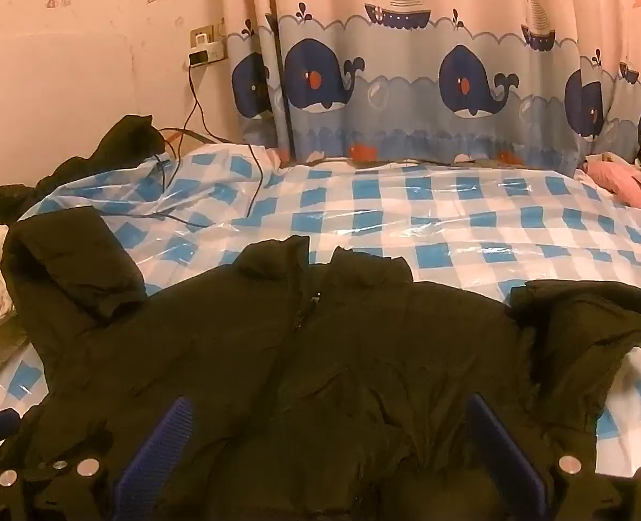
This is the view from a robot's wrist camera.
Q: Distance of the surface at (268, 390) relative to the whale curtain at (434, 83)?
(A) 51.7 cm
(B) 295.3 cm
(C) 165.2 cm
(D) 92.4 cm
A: D
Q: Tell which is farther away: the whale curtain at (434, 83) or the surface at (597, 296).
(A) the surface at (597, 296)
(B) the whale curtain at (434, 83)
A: B
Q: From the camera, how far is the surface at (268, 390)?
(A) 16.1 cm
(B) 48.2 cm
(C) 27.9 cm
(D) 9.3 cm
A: C
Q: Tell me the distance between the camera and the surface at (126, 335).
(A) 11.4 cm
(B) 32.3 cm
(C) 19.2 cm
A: B
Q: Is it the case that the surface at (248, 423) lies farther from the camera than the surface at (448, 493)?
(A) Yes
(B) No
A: A
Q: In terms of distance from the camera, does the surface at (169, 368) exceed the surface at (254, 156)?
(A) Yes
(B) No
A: B
